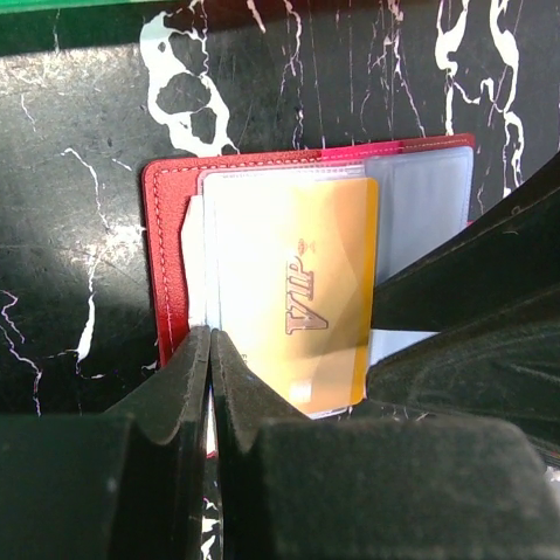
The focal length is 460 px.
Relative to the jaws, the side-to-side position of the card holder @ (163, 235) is 13mm left.
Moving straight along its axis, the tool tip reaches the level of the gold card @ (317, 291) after 17mm.
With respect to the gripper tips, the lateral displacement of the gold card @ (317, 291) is 37mm right.
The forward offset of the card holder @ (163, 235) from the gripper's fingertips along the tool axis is 16mm.
